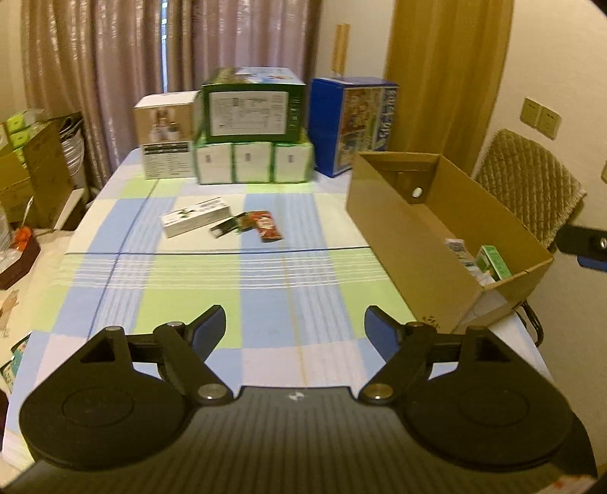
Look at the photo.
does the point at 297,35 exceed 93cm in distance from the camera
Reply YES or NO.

YES

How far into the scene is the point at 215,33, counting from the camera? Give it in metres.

1.144m

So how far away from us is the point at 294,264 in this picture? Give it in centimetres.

44.8cm

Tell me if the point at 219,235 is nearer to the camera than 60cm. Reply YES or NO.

YES

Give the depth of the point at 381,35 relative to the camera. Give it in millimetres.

673mm

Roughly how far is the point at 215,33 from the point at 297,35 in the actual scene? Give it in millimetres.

435mm

